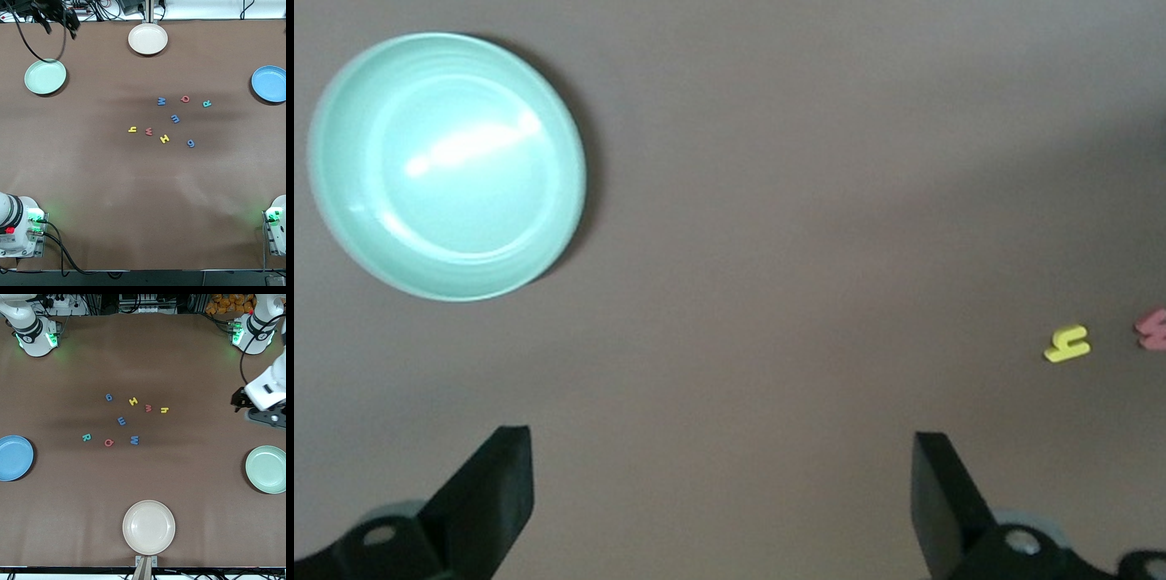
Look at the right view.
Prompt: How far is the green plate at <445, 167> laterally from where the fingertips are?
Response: Left 9.2 inches.

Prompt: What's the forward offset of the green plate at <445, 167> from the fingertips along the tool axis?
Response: ~13.3 inches.

